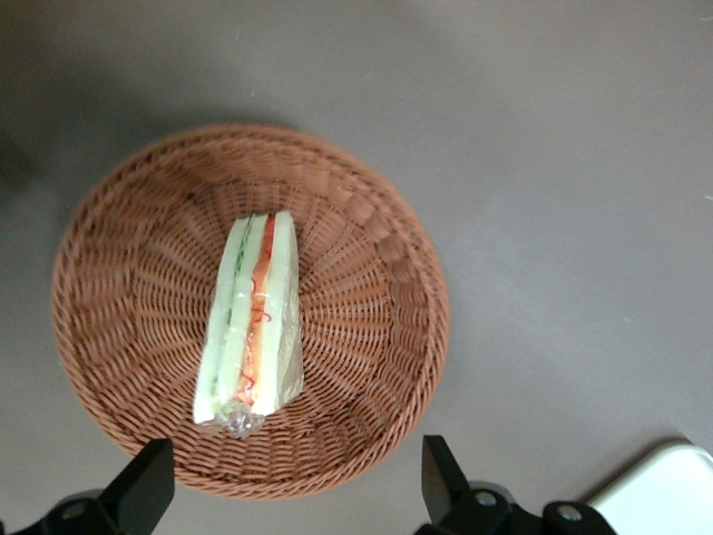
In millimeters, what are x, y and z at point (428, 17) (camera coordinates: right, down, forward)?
(52, -193, 324)

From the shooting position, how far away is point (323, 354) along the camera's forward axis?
0.364 meters

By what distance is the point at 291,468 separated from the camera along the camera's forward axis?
0.361m

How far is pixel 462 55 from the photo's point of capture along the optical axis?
33.0cm

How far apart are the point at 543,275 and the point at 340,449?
22.6 centimetres

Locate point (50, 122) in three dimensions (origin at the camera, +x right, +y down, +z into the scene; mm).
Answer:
(-241, -118, 336)

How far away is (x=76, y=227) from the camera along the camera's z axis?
0.300m

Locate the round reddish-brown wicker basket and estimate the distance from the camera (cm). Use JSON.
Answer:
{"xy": [251, 307], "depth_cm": 27.5}

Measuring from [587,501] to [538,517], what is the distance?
1.337ft

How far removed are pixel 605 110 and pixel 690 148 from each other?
0.078 m

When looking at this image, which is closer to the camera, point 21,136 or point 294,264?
point 294,264

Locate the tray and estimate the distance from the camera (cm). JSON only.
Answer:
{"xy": [670, 496], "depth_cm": 41.9}

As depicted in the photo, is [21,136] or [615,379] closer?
[21,136]

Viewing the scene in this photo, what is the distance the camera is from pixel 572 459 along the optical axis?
1.347 ft

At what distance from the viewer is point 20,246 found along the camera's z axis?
1.170ft

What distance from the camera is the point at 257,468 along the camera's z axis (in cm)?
36.1

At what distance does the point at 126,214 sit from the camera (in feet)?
1.031

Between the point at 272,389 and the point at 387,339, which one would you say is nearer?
the point at 272,389

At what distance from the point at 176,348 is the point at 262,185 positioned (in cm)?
15.6
